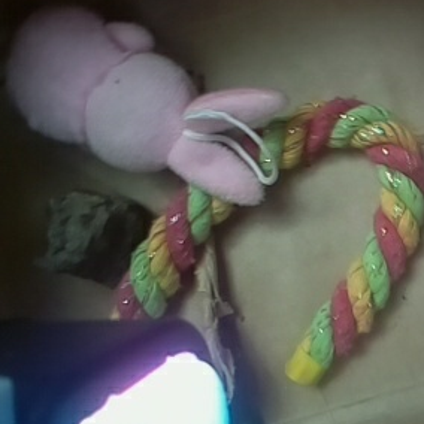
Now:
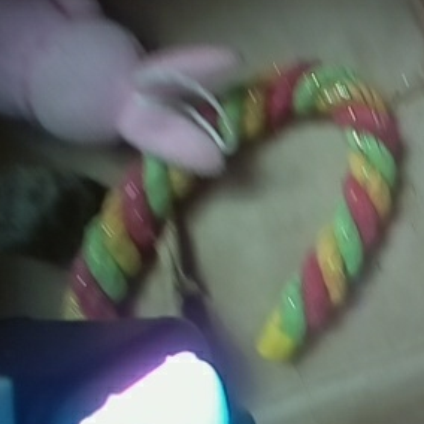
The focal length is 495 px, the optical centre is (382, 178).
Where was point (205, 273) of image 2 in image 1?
[239, 298]
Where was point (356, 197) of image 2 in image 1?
[385, 232]
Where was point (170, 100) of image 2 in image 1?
[217, 136]
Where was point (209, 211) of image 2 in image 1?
[245, 238]
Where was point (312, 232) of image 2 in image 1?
[342, 261]
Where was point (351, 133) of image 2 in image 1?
[383, 170]
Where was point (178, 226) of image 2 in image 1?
[216, 251]
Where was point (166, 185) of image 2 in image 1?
[207, 212]
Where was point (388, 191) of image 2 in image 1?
[417, 227]
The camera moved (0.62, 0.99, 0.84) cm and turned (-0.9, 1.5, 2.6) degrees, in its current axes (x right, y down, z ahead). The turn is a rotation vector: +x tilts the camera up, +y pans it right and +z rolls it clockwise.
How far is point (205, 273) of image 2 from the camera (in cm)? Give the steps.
Same point in image 1: (239, 298)
Lens distortion: small
With the camera's turn undone = (239, 298) rotated by (0.9, -1.5, -2.6) degrees = (231, 297)
Shift in x = 231 − 205 = 26 px
Pixels from centre = 231 − 382 = -151 px
Depth = (focal length × move right − pixels from centre × move ahead) / shift = (495 × 0.62 − (-151) × 0.84) / 26 = (306.9 − (-126.84)) / 26 = 433.74 / 26 = 16.7 cm
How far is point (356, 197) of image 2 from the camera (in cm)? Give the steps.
Same point in image 1: (385, 232)
Lens distortion: small
With the camera's turn undone = (385, 232) rotated by (0.9, -1.5, -2.6) degrees = (374, 224)
Shift in y = 224 − 197 = 27 px
Pixels from centre = 224 − 178 = 46 px
Depth = (focal length × move down − pixels from centre × move ahead) / shift = (495 × 0.99 − 46 × 0.84) / 27 = (490.05 − 38.64) / 27 = 451.41 / 27 = 16.7 cm
